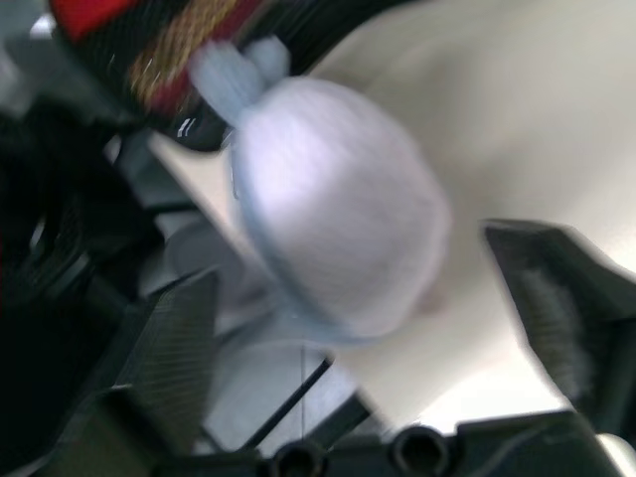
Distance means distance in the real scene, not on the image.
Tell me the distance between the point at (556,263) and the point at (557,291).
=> ~0.2 inches
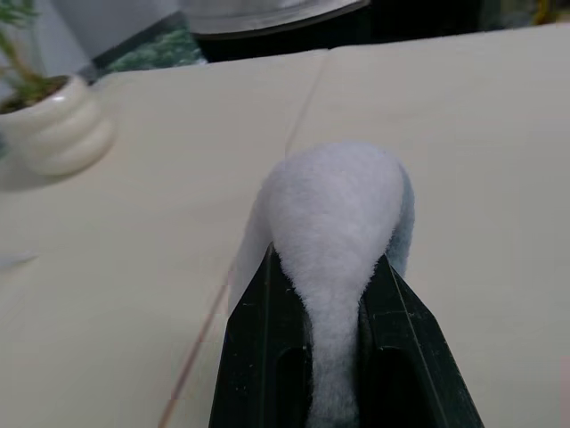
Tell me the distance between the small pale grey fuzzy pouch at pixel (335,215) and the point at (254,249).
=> ~1.4 inches
